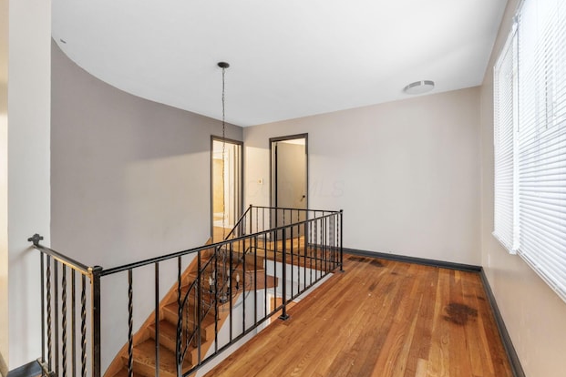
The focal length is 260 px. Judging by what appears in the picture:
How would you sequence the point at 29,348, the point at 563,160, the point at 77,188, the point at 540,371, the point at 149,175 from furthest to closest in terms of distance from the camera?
the point at 149,175, the point at 77,188, the point at 29,348, the point at 540,371, the point at 563,160

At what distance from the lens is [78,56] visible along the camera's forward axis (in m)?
2.69

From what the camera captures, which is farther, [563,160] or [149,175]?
[149,175]

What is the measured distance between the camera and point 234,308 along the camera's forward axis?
14.8 ft

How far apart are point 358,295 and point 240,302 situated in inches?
98.5

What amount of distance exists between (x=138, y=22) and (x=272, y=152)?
3406 mm

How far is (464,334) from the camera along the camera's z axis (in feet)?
6.68

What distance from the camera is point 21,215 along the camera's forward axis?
1.52 meters

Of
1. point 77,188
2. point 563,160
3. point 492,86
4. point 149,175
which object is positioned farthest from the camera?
point 149,175

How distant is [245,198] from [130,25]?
12.9ft

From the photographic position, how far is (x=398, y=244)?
3.92 m

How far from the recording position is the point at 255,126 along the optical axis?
554cm

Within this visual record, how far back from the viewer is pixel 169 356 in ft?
11.7

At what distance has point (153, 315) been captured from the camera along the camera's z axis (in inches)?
152

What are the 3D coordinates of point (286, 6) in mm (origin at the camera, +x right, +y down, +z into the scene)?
(29, -1359, 1906)

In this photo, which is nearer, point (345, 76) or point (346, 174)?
point (345, 76)

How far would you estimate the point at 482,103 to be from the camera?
3.14m

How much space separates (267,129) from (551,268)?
4.76 metres

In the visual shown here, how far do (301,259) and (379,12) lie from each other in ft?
11.2

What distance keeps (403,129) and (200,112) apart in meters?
3.47

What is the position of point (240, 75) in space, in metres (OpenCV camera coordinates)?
(-0.51, -1.36, 3.06)

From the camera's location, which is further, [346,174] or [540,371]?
[346,174]

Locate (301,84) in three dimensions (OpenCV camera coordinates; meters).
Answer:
(0.24, -1.37, 3.34)
